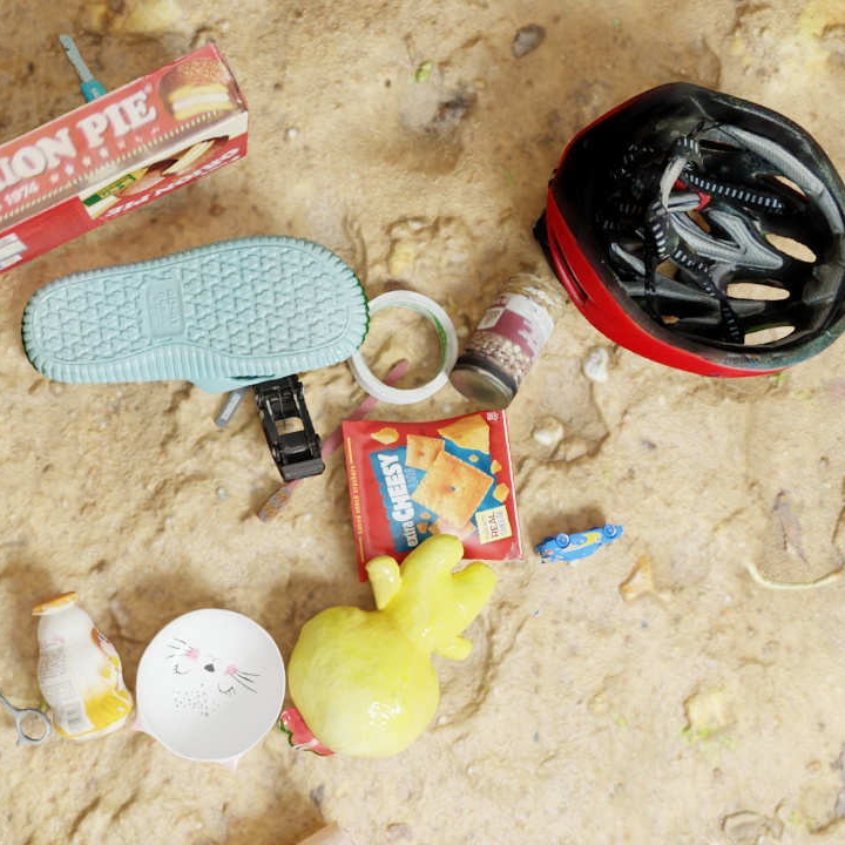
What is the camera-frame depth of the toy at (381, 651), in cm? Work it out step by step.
Edges: (447, 535), (320, 754)
Physical span across the view ≈ 19.9 cm
Apparent span = √((447 - 320)² + (754 - 535)²) = 253 px
Focal length ≈ 1080 px
Distance from the camera = focal length × physical span / apparent span = 1080 × 19.9 / 253 = 84.9 cm
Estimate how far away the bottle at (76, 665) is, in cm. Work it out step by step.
Edges: (55, 597), (101, 735)
Physical span across the view ≈ 11.1 cm
Apparent span = √((101 - 55)² + (735 - 597)²) = 145 px
Distance from the camera = focal length × physical span / apparent span = 1080 × 11.1 / 145 = 82.7 cm
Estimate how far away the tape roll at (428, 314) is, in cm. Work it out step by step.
Edges: (403, 289), (403, 405)
Physical span across the view ≈ 9.6 cm
Apparent span = 405 - 289 = 116 px
Distance from the camera = focal length × physical span / apparent span = 1080 × 9.6 / 116 = 89.4 cm
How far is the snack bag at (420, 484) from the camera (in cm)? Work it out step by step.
Edges: (350, 506), (515, 488)
Physical span across the view ≈ 13.7 cm
Apparent span = √((515 - 350)² + (506 - 488)²) = 166 px
Distance from the camera = focal length × physical span / apparent span = 1080 × 13.7 / 166 = 89.1 cm
